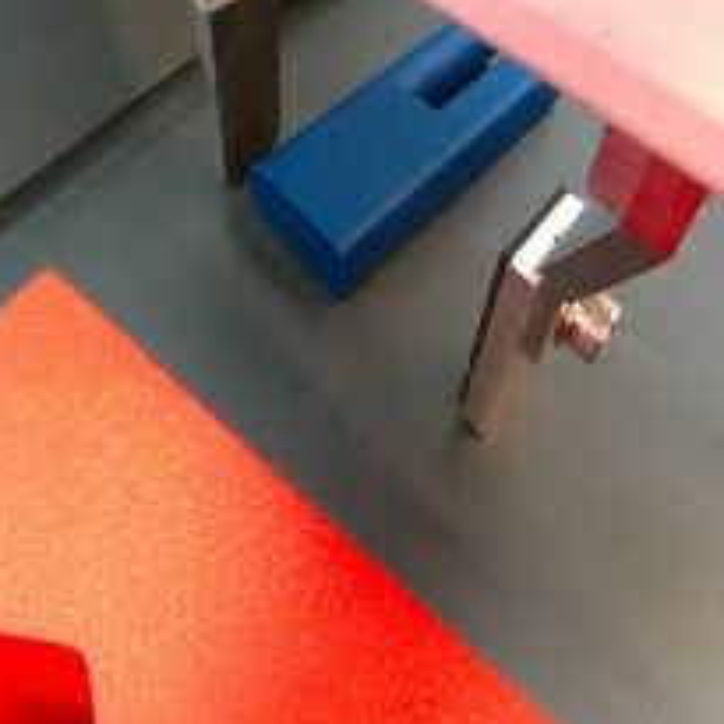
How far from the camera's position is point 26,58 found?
0.503ft

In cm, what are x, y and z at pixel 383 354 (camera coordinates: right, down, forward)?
(0.5, -0.1, 14.1)

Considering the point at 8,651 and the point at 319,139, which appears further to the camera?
the point at 319,139

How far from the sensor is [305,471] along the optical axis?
0.125m

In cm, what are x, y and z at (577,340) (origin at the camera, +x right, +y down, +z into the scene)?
(4.1, -0.3, 10.8)

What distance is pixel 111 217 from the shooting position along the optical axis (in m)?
0.160

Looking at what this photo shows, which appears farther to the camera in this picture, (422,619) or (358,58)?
(358,58)

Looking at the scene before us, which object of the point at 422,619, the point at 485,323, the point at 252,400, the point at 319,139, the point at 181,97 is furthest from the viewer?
the point at 181,97

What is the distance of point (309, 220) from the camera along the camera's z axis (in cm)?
14.0

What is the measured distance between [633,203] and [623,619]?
6.4 cm

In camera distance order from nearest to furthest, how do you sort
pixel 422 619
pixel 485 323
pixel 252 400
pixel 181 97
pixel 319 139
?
1. pixel 422 619
2. pixel 485 323
3. pixel 252 400
4. pixel 319 139
5. pixel 181 97

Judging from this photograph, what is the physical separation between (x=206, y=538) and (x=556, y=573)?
81mm

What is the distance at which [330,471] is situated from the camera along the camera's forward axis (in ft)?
0.411

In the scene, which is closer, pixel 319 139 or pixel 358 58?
pixel 319 139

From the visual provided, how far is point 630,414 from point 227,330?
100 mm

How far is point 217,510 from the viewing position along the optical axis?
0.066m

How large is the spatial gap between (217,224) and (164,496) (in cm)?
10.5

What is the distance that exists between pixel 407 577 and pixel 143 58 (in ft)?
0.480

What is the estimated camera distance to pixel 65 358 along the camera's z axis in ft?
0.247

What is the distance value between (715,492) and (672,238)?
0.211 ft

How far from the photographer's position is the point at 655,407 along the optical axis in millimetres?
138

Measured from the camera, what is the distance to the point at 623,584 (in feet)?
0.384

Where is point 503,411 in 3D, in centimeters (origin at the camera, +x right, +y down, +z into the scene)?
(3.3, 0.9, 13.5)
